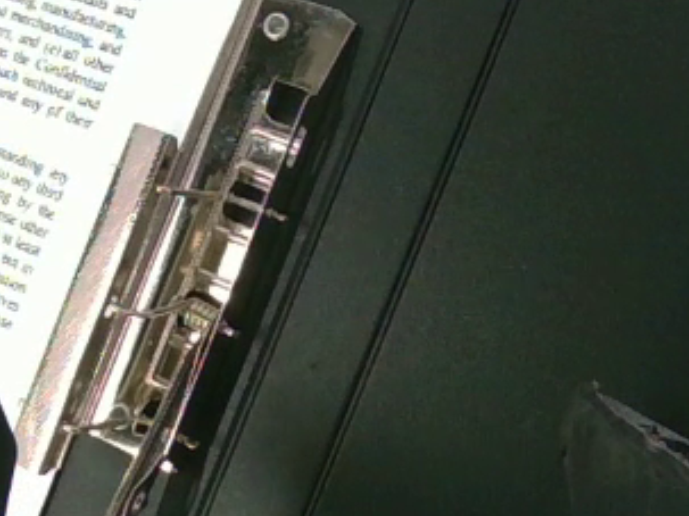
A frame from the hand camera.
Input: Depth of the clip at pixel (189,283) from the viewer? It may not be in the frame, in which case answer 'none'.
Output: It's roughly 19.4 centimeters from the lens.
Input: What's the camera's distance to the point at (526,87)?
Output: It's 18.9 centimeters away.
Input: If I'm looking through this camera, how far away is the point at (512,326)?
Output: Depth: 18.3 centimeters.
